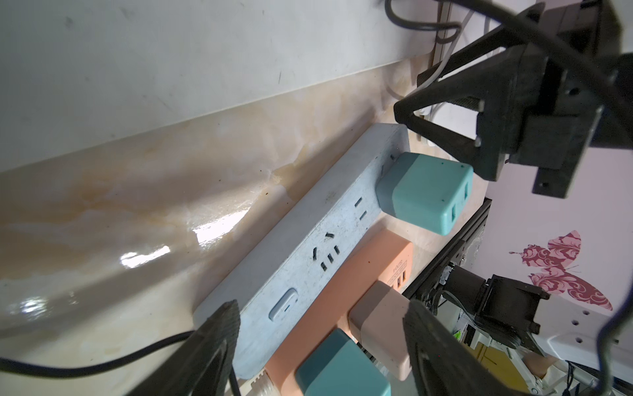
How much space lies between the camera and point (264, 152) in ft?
0.391

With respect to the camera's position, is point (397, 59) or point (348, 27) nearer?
point (348, 27)

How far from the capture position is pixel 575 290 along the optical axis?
54.3 cm

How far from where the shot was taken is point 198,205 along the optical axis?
10.4 cm

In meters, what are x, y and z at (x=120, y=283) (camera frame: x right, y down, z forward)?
(-0.082, 0.036, 0.091)

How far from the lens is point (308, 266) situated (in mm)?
127

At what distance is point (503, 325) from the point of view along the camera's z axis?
1.073 feet

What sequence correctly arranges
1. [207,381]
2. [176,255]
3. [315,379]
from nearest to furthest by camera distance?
[207,381], [176,255], [315,379]

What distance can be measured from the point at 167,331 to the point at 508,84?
201 millimetres

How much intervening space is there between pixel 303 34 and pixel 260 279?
0.365ft

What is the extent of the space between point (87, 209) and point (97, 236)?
10 millimetres

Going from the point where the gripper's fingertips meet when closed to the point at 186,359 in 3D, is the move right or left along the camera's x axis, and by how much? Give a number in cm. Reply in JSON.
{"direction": "left", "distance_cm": 3.8}

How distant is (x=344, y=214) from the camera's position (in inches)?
5.40

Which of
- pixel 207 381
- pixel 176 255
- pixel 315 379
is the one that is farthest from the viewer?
pixel 315 379

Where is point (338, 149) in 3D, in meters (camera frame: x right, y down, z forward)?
(0.014, -0.028, 0.158)

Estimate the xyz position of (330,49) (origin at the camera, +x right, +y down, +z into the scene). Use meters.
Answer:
(0.006, -0.067, 0.113)

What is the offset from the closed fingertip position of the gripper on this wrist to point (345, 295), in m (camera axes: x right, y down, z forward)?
(0.021, 0.027, 0.079)

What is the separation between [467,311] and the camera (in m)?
0.366

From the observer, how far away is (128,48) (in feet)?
0.214

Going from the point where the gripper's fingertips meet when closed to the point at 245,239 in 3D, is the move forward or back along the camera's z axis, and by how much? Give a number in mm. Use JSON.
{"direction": "forward", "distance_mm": 30}

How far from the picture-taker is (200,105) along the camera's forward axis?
0.081m

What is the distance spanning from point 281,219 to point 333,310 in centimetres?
8.0

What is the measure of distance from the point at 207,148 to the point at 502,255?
0.819 metres

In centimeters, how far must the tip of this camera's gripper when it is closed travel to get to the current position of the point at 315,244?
3.8

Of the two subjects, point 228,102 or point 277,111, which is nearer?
point 228,102

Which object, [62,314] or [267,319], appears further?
[267,319]
